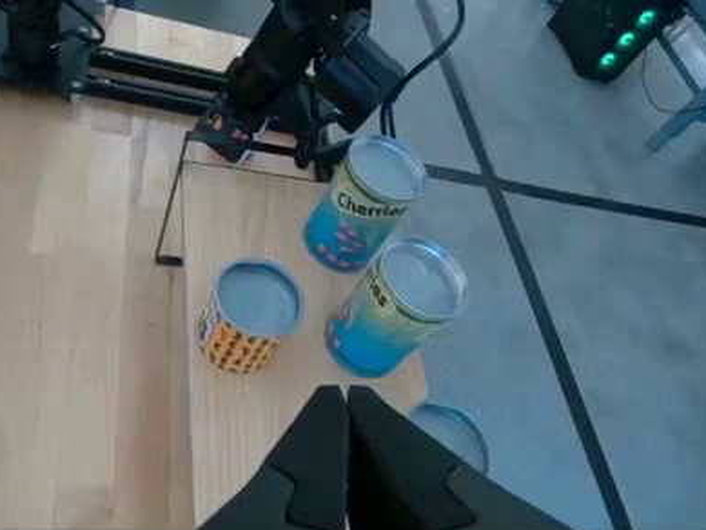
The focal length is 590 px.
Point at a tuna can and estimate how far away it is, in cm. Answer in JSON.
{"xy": [253, 314], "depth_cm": 40.1}
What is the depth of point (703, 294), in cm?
248.1
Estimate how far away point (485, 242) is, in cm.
218.1
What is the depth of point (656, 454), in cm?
191.9
